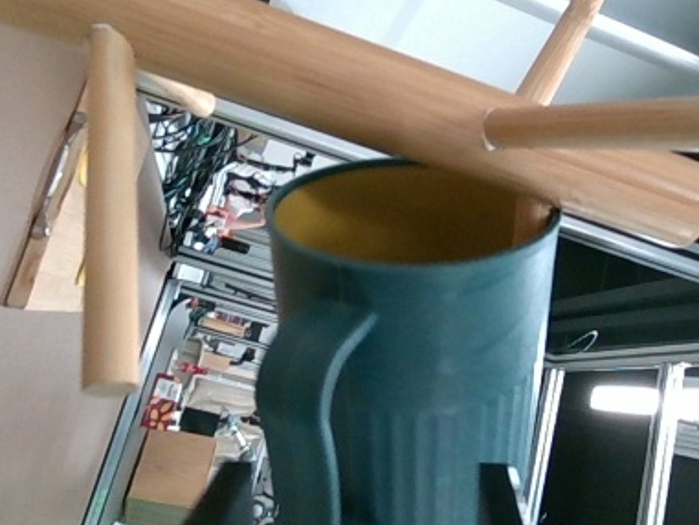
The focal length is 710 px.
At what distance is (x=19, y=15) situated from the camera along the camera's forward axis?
16.2 cm

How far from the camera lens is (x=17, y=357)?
74.0 cm

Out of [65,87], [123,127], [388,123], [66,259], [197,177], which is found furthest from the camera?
[197,177]

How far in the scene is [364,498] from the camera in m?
0.180

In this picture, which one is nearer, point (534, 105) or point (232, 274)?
point (534, 105)

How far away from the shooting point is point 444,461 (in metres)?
0.176

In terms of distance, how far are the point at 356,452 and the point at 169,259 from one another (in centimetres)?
180.8

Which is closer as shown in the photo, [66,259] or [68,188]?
[68,188]

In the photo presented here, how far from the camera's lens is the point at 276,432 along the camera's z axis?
6.10 inches

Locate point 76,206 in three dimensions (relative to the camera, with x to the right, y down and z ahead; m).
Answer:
(-0.257, -0.054, 0.694)

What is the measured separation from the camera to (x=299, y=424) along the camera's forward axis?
151mm

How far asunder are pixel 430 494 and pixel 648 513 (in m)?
1.518

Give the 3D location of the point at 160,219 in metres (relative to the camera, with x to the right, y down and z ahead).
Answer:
(-0.392, -0.092, 1.521)

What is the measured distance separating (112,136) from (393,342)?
0.074 meters

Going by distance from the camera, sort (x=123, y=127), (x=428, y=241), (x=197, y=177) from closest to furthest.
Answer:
1. (x=123, y=127)
2. (x=428, y=241)
3. (x=197, y=177)

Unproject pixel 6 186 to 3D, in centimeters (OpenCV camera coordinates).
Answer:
(-25.1, -5.7, 54.2)

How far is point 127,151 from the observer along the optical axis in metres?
0.146

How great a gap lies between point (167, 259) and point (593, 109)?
1802 mm

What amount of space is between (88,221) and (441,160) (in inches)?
3.29

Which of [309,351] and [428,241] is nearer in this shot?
[309,351]

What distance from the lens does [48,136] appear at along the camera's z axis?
23.81 inches

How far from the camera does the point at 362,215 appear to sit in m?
0.198

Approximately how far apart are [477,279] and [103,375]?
0.079 metres
